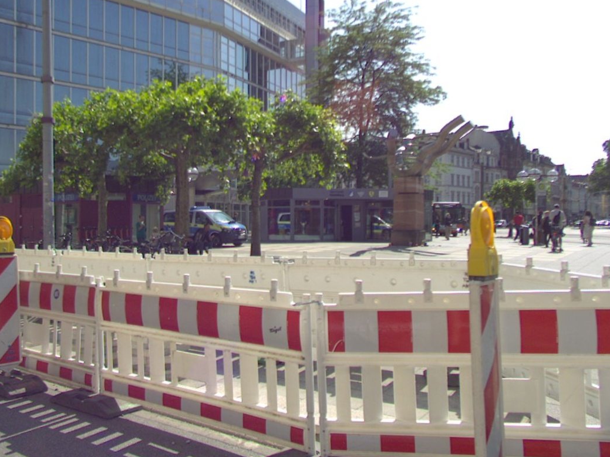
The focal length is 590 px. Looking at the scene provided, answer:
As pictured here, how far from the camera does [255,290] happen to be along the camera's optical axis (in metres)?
6.96

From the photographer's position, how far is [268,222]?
71.2m

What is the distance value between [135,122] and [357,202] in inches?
897

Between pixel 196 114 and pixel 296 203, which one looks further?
pixel 296 203

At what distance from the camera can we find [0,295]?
17.4ft

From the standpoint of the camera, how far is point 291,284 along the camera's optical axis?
6659mm

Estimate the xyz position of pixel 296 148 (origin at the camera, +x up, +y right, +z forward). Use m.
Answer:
(3.01, -0.38, 22.82)

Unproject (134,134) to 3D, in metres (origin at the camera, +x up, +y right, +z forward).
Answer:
(2.63, -4.88, 16.30)

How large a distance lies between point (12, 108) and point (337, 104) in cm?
2886

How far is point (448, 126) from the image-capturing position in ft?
88.6

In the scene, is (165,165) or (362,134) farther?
(362,134)

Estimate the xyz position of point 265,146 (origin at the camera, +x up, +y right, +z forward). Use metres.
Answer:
(2.59, -1.29, 18.95)

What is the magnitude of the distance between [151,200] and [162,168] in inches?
57.8

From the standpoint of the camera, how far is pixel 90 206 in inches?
928

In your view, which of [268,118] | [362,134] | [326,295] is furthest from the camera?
[362,134]

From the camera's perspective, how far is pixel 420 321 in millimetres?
9211

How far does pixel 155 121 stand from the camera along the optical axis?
49.0 feet

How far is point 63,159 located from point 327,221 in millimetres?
19947

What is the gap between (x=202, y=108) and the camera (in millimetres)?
15788

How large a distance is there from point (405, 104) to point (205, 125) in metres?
41.3

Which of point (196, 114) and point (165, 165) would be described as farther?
point (165, 165)

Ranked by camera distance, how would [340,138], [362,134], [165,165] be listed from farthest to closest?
[362,134] → [165,165] → [340,138]

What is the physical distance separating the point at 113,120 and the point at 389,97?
131ft
